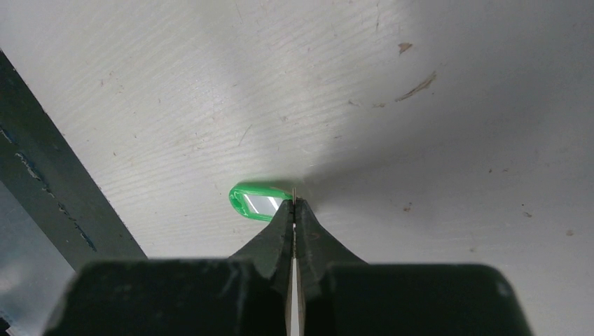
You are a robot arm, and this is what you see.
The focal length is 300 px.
Question: Report the depth value at the surface at (x=505, y=162). Measure in cm.
Answer: 11.9 centimeters

Question: is the surface at (x=536, y=59) behind the surface at (x=356, y=189) depth-wise
Answer: no

Question: Say whether the surface at (x=11, y=196) is located less than 60 centimeters from the camera that shot this.
Answer: yes

Question: Between the surface at (x=17, y=170) and the surface at (x=263, y=257), how far is it? Measure in cm.
Answer: 30.1 centimeters

